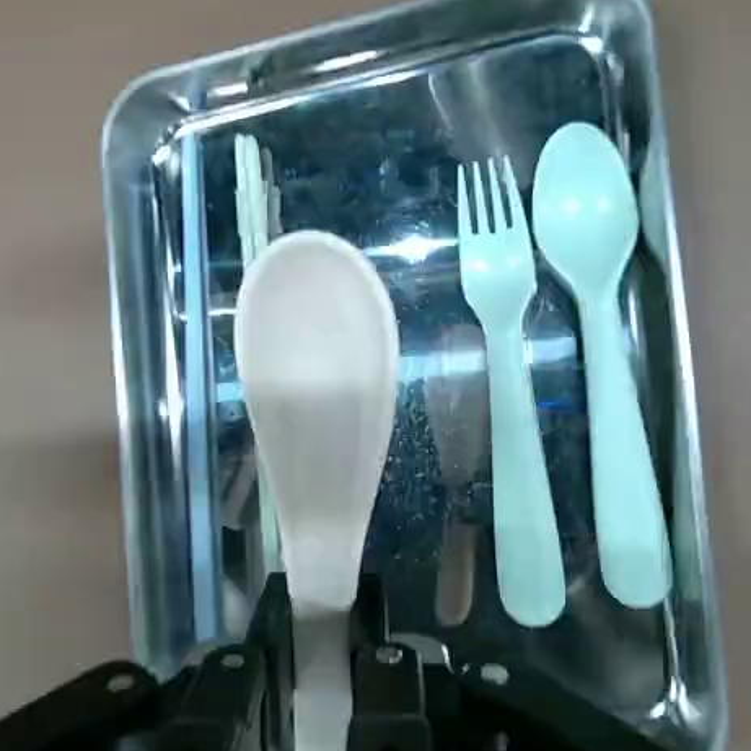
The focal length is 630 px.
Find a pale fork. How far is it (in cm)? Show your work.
Location: (510, 426)
Edge pixels: (488, 160), (530, 626)
Apparent size = √((530 − 488)² + (626 − 160)²) = 468 px
Physical size ≈ 16.3 cm
Distance = focal length × physical size ÷ apparent size = 630 × 16.3 ÷ 468 = 21.9 cm
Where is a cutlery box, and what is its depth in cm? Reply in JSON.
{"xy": [137, 393], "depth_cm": 25.0}
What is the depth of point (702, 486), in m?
0.187
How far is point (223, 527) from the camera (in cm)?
25.4
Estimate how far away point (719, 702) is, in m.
0.187
